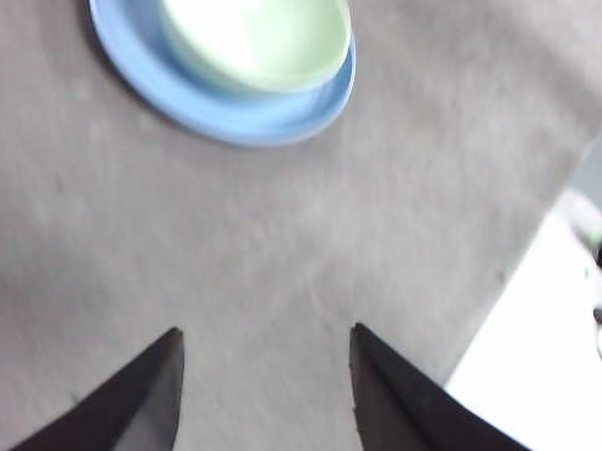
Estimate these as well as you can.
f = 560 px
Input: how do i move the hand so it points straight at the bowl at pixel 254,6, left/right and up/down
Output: left by 1.3 cm and up by 6.7 cm
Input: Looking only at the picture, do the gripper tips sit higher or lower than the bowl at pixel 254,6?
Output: lower
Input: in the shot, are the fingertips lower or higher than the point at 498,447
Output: higher
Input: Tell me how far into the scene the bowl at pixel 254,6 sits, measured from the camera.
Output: approx. 44.1 cm
